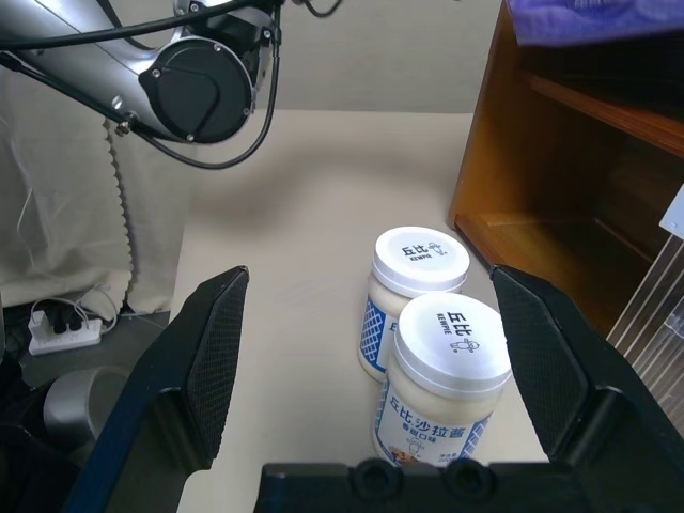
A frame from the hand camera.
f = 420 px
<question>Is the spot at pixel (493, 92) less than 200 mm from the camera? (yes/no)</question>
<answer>No.</answer>
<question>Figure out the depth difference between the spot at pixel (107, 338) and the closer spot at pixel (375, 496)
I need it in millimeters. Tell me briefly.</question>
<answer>Around 1012 mm deeper.</answer>
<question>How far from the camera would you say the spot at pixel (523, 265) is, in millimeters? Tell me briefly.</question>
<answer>Around 357 mm.</answer>
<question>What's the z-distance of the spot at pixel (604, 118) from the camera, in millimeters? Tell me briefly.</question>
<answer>Looks like 257 mm.</answer>
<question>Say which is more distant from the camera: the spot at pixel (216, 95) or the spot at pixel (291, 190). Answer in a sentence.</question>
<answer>The spot at pixel (291, 190) is farther.</answer>
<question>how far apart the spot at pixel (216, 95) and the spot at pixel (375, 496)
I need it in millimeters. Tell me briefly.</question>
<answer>279 mm</answer>
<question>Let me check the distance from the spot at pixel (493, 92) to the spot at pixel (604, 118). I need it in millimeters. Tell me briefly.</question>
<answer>Close to 106 mm.</answer>
